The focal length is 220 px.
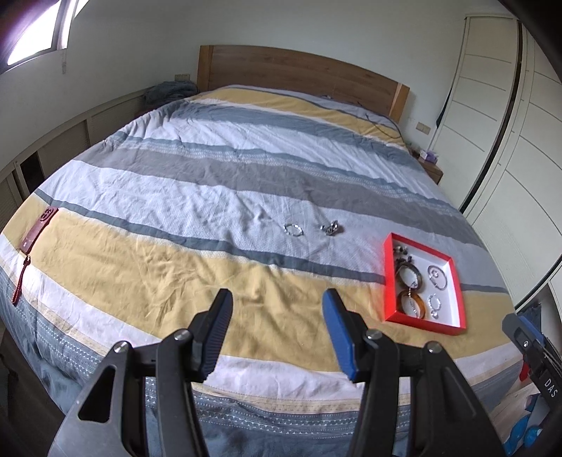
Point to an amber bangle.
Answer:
[411,305]

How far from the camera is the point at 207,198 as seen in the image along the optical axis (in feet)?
1.548

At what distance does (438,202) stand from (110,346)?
1.095 metres

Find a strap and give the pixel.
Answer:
(34, 234)

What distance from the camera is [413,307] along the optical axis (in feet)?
1.168

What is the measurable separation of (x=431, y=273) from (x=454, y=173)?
163.7cm

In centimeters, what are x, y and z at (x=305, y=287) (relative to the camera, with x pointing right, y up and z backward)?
(4.5, -8.5, -35.0)

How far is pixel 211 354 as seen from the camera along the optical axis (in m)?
0.074

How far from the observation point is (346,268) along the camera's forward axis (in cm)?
39.9

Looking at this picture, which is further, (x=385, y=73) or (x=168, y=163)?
(x=385, y=73)

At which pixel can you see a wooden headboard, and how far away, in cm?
(299, 76), 142.9 cm

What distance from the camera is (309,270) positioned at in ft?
1.250

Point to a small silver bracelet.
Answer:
(293, 229)

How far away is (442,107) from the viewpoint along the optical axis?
1.382 metres

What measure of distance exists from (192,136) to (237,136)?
183mm

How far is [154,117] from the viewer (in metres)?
0.849

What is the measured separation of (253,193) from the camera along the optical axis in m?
0.512

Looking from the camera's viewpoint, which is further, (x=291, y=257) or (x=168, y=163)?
(x=168, y=163)

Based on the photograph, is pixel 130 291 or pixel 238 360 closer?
pixel 238 360

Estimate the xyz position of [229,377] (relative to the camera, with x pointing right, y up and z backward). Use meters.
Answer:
(-0.062, -0.177, -0.226)
